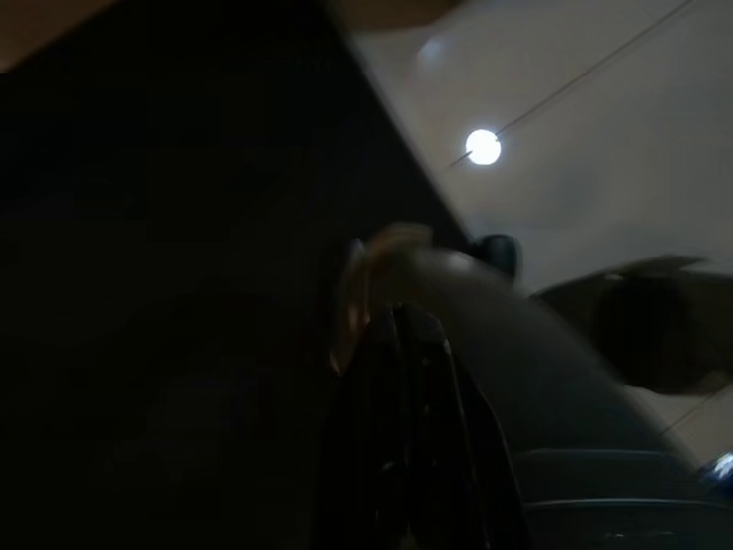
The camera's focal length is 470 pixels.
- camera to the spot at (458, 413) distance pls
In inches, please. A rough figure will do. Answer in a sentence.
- The spot at (458, 413) has a depth from the camera of 3 in.
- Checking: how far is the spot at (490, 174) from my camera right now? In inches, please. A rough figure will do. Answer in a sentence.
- Measured from the camera, the spot at (490, 174) is 27 in away.
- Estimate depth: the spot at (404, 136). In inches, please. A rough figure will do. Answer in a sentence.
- The distance between the lens and the spot at (404, 136) is 25 in.
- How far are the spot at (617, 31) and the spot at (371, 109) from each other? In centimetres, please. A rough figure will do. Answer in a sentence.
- From the spot at (617, 31) to the spot at (371, 109) it is 39 cm.
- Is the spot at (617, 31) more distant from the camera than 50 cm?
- Yes.
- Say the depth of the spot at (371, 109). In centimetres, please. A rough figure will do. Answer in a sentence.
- The estimated depth of the spot at (371, 109) from the camera is 61 cm.
